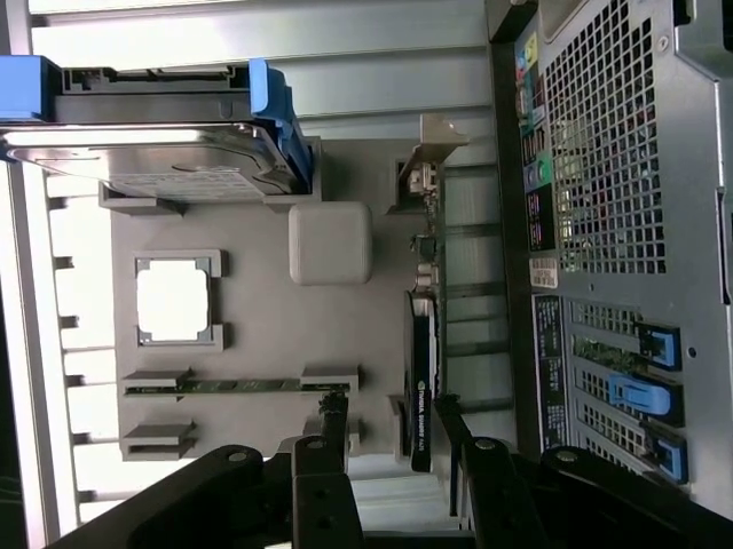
Straight-line distance, the tray at (263, 331) to the gpu at (422, 378): 120 mm.
The hard drive at (173, 161) lies at roughly 176 mm from the camera.
In this image, the depth of the gpu at (422, 378) is roughly 224 mm.
The spot at (347, 342) sits deeper in the scene than the spot at (278, 106), by 155 mm.
